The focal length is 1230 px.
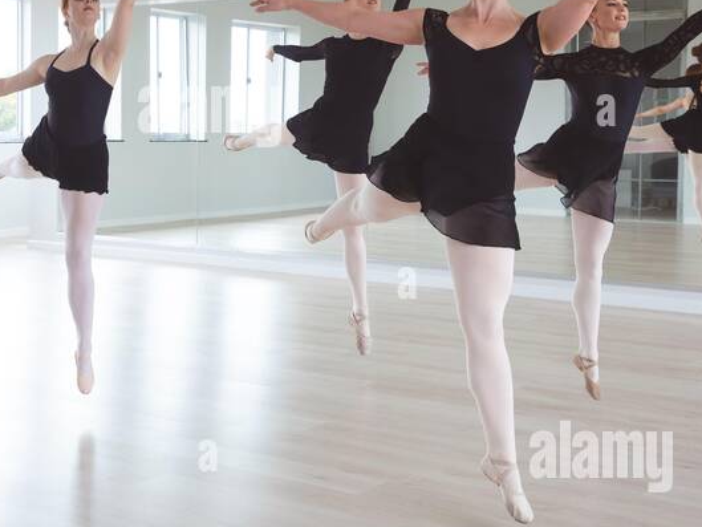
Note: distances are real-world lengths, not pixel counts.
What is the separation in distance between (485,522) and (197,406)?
5.62ft

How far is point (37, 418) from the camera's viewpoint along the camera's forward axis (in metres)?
4.81

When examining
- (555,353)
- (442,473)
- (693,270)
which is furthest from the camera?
(693,270)

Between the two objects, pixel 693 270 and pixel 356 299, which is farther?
pixel 693 270

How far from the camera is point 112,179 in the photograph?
11007mm

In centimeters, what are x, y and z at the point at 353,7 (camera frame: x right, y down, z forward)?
(1, -76, 361)

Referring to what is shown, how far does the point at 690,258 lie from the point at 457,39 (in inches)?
198

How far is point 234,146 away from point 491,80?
7.04 ft

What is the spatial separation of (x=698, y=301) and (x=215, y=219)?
4.07m

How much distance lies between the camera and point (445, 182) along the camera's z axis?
353 centimetres

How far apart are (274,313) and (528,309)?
167cm

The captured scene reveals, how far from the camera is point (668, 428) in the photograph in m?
4.98

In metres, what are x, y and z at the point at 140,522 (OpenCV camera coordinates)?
(-0.63, 0.76, 3.63)

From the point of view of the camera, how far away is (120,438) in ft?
15.0

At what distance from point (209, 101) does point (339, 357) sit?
450cm

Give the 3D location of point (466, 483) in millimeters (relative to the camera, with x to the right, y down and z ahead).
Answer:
(371, 721, 4178)

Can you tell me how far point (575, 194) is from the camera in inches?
186

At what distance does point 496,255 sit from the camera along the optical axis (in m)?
3.51

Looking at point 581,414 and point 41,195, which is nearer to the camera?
point 581,414

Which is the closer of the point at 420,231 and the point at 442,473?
the point at 442,473

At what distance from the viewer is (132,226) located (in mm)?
10843

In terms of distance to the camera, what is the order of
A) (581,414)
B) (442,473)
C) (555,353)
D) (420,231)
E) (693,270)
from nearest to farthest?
(442,473) → (581,414) → (555,353) → (693,270) → (420,231)

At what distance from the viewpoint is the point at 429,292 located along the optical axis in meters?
9.04
